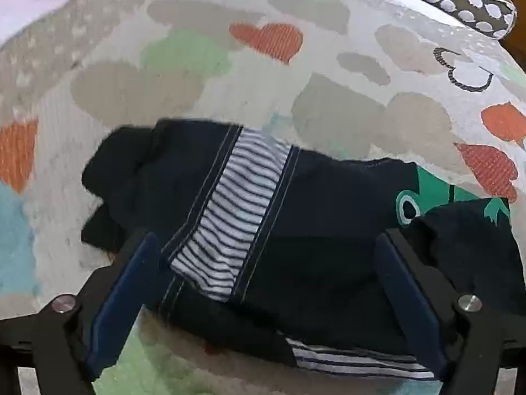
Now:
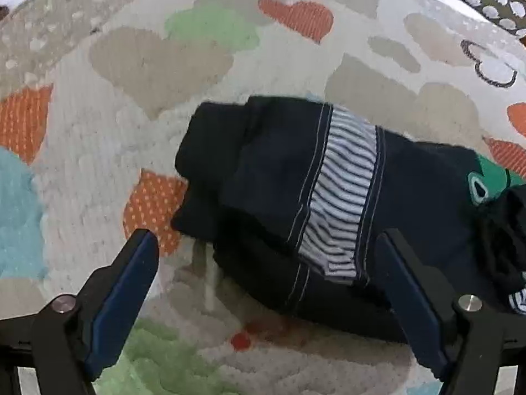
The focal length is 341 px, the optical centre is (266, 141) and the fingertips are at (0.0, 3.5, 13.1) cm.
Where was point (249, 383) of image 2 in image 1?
[222, 384]
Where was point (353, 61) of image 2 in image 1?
[322, 79]
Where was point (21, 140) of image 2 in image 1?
[12, 171]
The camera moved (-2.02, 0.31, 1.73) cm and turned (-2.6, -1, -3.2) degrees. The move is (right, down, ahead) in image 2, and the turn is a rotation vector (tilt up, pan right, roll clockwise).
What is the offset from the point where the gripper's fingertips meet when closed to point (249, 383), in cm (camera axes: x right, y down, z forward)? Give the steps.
Match in image 1: (222, 384)
Lens distortion: too large to triangulate
Estimated depth ≈ 13.7 cm
Right of the camera ≈ -0.9 cm
Down from the camera ≈ 11.9 cm
From the fingertips = (right, down, depth) - fingertips = (-0.9, 11.9, 13.7) - (0.0, 3.5, 13.1) = (-0.9, 8.4, 0.6) cm
Between the fingers? no
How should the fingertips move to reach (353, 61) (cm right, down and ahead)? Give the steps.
Match in image 1: (322, 79)
Lens distortion: too large to triangulate
Estimated depth ≈ 33.4 cm
Right of the camera ≈ 8.9 cm
Down from the camera ≈ -8.2 cm
From the fingertips = (right, down, depth) - fingertips = (8.9, -8.2, 33.4) - (0.0, 3.5, 13.1) = (8.9, -11.7, 20.3) cm
Between the fingers? no
